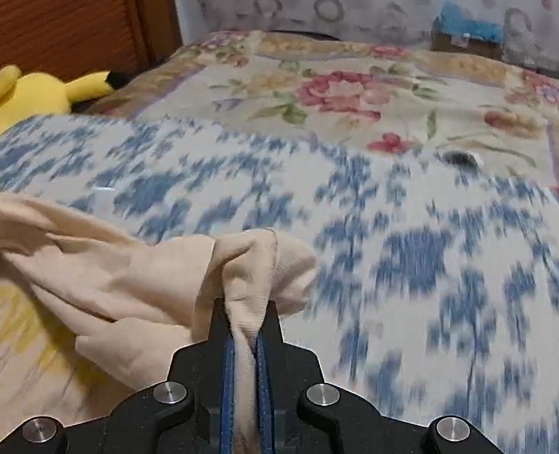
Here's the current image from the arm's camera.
(1) How far off is pixel (247, 154) from whoever took this picture?
Solution: 38.6 centimetres
(2) How far does pixel (337, 367) lie from the point of view of this shot?
Solution: 22.7 centimetres
(3) Is pixel (113, 361) at a shallower depth than pixel (309, 450)?
Solution: no
(4) What depth would a depth sensor at the camera report for pixel (350, 209)?
Solution: 32.1 centimetres
(5) So how far away from us is pixel (237, 160) in this picture?
Solution: 38.1 centimetres
